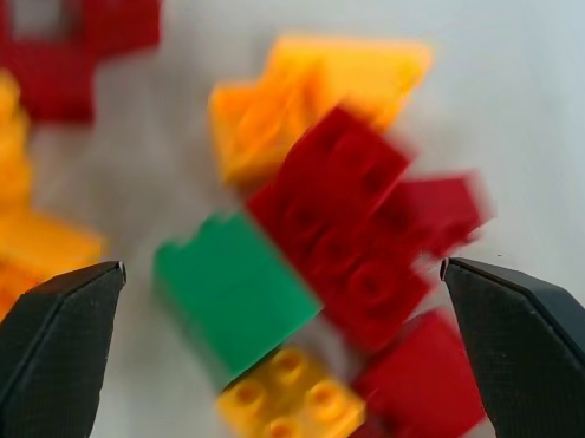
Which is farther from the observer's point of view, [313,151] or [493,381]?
[313,151]

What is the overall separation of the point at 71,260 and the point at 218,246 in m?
0.04

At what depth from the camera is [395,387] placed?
13.8cm

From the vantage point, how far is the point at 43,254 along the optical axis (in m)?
0.12

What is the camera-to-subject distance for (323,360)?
150 millimetres

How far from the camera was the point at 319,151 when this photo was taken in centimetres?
14.3

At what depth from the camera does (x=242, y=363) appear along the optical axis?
117 mm

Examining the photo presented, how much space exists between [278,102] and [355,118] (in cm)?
3.2

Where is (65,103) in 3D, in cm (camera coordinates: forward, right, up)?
(15.0, -7.5, 3.8)

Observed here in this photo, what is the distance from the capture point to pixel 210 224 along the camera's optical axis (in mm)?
133

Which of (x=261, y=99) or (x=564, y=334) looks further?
(x=261, y=99)

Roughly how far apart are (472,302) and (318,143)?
2.73 inches

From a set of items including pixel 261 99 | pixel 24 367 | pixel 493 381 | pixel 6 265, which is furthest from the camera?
pixel 261 99

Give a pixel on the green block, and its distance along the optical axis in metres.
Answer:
(233, 287), 0.126 metres

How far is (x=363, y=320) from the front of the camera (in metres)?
0.14

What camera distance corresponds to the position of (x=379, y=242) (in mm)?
149

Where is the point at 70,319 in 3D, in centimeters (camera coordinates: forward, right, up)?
(7.2, -3.6, -1.6)

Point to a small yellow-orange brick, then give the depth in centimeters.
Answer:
(287, 411), 12.4 centimeters
